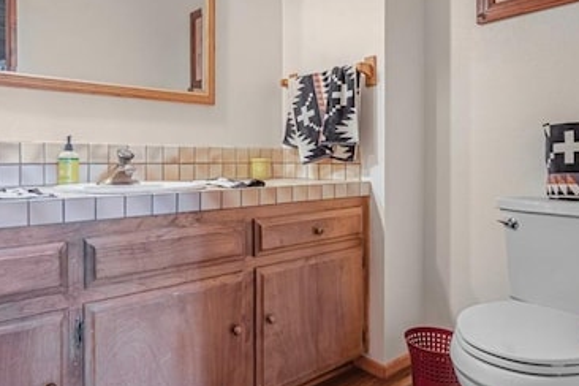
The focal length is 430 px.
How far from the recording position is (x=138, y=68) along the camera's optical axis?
1.68 meters

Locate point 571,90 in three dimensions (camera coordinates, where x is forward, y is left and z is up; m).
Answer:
(1.59, -0.98, 0.37)

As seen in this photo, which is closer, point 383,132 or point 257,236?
point 257,236

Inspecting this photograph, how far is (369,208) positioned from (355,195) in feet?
0.36

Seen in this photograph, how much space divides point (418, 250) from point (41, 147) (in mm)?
1620

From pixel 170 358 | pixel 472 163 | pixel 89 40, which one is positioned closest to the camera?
pixel 170 358

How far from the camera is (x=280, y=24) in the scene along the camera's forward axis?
7.02ft

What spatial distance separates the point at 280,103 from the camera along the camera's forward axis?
2.18 metres

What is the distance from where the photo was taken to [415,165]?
6.42 feet

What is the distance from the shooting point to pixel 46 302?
1016 mm

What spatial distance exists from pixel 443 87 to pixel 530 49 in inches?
13.6

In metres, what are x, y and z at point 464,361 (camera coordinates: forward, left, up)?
(1.21, -0.45, -0.44)

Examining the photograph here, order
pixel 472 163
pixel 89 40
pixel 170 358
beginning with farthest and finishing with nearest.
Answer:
pixel 472 163
pixel 89 40
pixel 170 358

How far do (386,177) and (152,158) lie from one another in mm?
979

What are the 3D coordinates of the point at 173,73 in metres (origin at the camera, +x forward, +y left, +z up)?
(1.79, 0.51, 0.52)

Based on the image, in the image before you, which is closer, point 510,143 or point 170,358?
point 170,358

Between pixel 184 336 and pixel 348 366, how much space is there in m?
0.91

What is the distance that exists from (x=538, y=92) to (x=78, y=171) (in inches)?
68.0

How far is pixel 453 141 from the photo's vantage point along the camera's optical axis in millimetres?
1900

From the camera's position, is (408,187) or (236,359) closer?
(236,359)

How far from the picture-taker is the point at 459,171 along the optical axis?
1.89 meters

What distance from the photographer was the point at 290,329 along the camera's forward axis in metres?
1.58

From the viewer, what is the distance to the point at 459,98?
1869 millimetres
